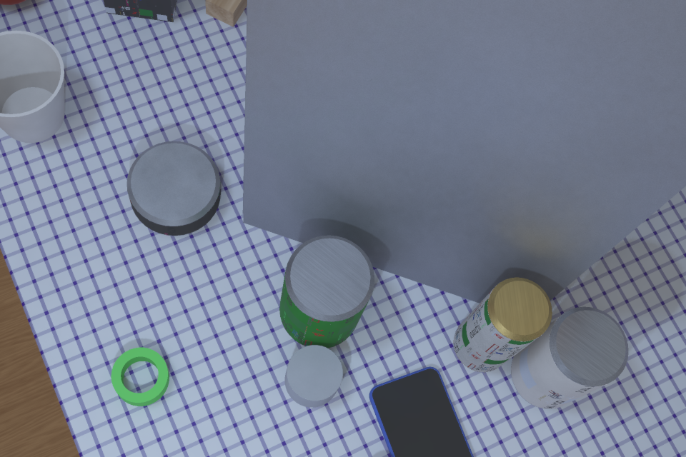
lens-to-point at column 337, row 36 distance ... 54.3 cm.
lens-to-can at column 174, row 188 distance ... 85.2 cm.
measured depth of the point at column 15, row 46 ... 85.2 cm.
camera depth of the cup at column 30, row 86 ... 90.4 cm.
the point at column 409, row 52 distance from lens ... 53.5 cm.
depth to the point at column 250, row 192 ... 80.8 cm.
